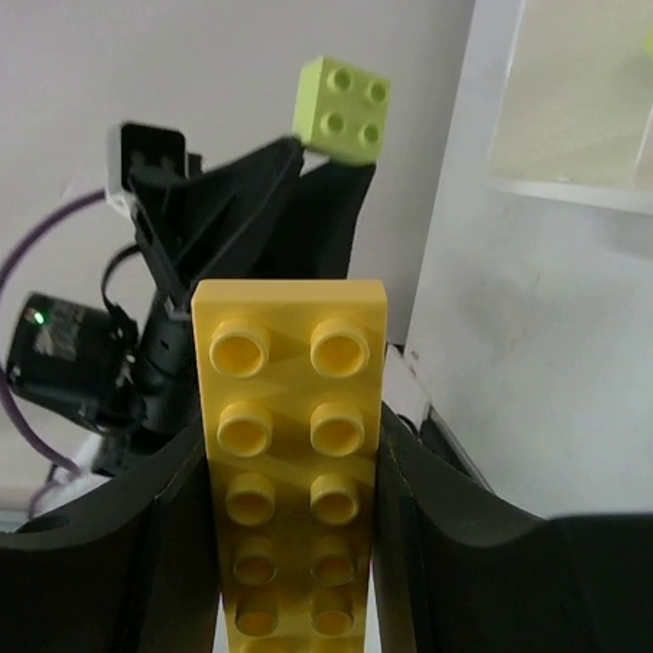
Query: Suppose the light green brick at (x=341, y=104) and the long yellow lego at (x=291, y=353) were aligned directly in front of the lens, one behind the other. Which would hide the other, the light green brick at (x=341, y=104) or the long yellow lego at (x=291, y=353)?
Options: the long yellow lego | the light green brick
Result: the long yellow lego
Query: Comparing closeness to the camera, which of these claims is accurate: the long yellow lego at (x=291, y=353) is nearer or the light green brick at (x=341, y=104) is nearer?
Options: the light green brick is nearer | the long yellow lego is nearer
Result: the long yellow lego is nearer
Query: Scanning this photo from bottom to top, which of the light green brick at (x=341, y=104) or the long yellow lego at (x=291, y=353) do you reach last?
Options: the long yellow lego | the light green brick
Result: the light green brick
